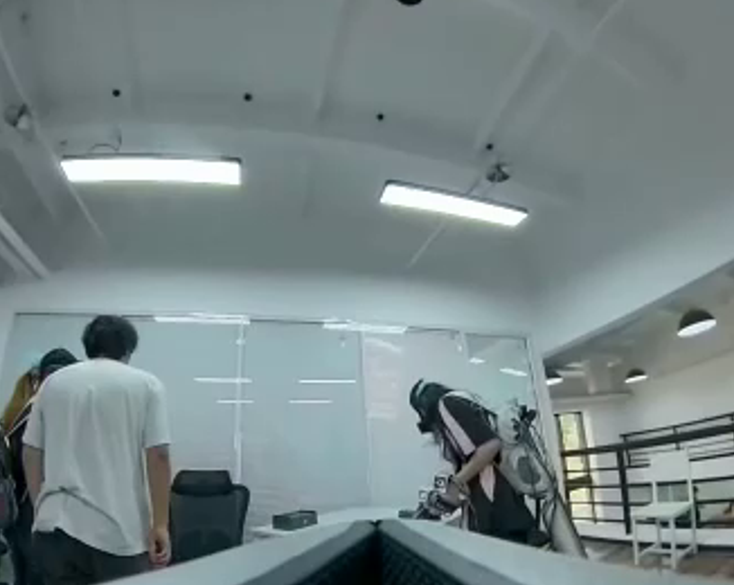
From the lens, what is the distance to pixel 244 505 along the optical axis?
1732 millimetres

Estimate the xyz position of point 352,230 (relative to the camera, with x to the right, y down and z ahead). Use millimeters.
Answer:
(-158, -679, 3713)

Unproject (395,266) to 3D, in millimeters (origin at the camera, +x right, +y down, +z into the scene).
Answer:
(303, -282, 3667)

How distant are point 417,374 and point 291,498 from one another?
160.1 centimetres

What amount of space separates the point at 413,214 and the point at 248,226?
68.54 inches

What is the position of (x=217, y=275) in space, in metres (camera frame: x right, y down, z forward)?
(-1.409, -0.184, 3.069)

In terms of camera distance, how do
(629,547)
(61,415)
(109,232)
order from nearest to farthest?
(61,415) < (629,547) < (109,232)

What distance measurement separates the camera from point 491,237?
4204 mm

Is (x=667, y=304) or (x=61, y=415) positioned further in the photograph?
(x=667, y=304)

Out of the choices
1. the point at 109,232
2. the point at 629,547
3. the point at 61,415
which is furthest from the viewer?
the point at 109,232

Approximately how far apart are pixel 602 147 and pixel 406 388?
122.04 inches

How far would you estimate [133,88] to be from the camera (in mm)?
2240

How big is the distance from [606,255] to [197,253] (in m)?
4.028

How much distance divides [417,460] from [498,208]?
2219 mm

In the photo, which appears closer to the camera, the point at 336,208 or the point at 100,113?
the point at 100,113

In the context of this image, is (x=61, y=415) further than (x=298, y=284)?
No

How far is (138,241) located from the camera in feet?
9.839

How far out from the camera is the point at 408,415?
9.639ft

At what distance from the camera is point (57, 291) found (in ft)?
8.367

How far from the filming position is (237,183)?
7.011 feet

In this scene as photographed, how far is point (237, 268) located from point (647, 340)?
17.774 ft

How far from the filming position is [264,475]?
2.361 m

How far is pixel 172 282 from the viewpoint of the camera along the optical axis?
2919mm
